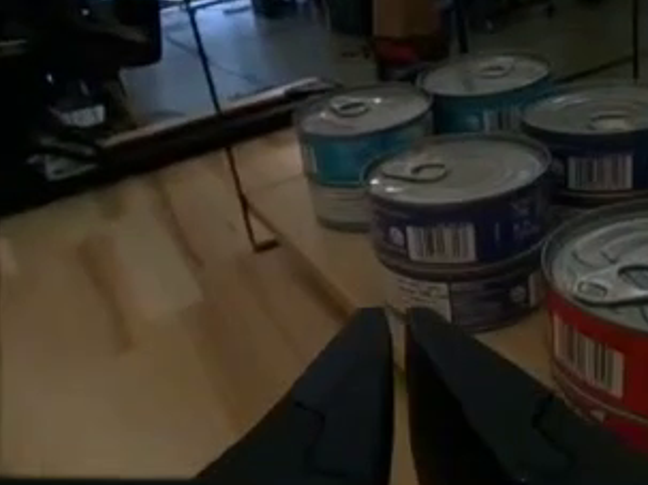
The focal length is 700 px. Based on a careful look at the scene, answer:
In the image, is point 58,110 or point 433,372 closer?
point 433,372

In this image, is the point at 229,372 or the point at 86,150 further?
the point at 86,150

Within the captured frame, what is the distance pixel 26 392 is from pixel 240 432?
0.149m

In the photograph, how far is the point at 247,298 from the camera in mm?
460

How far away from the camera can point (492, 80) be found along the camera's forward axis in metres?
0.432

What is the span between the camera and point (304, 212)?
45.8cm

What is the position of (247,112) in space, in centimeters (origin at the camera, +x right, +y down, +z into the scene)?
(-9.1, -15.4, 81.1)

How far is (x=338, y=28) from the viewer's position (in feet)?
14.995

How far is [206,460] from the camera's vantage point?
0.332m

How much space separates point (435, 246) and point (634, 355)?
11.5 cm

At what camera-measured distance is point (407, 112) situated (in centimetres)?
40.4

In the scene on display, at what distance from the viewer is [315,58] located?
4145 millimetres

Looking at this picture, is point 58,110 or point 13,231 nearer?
point 13,231

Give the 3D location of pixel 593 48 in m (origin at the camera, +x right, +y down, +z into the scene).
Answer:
(1.489, -1.078, 3.781)

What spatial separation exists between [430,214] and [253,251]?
0.248m

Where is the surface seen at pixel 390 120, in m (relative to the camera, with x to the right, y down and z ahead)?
(0.038, -0.071, 0.399)

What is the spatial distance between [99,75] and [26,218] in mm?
216

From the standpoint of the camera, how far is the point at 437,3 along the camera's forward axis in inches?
131.50

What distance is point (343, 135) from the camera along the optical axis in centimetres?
39.5

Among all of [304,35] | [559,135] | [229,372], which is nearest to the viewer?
[559,135]

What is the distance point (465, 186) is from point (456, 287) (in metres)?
0.044

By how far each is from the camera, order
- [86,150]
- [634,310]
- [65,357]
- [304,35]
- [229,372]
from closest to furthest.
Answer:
[634,310]
[229,372]
[65,357]
[86,150]
[304,35]

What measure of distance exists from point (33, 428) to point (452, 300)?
238 millimetres
